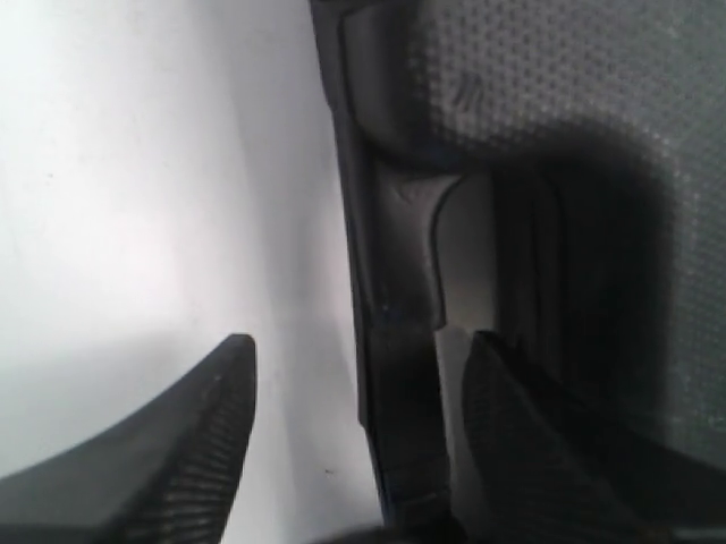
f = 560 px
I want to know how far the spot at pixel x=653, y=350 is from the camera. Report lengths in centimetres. approx. 10.1 cm
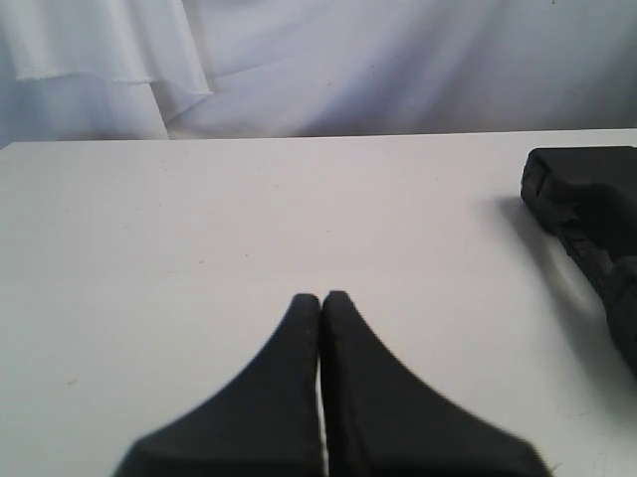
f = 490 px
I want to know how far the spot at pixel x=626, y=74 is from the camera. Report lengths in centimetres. approx. 78.7 cm
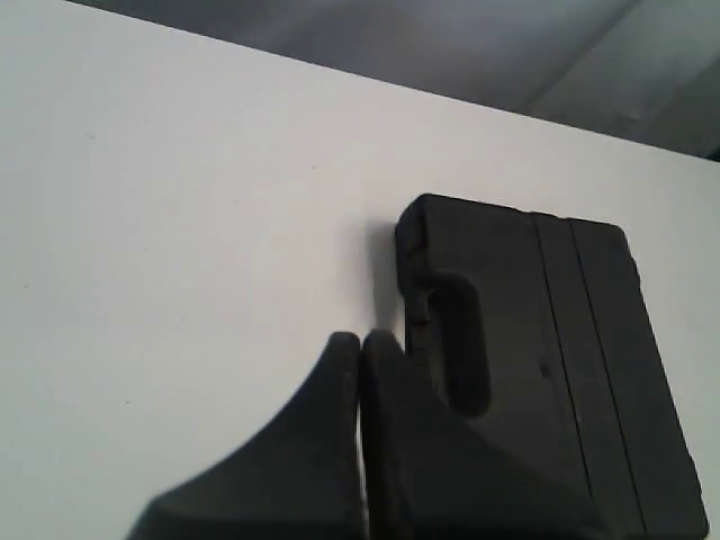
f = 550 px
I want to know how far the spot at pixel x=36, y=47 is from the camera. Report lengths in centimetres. approx. 49.7 cm
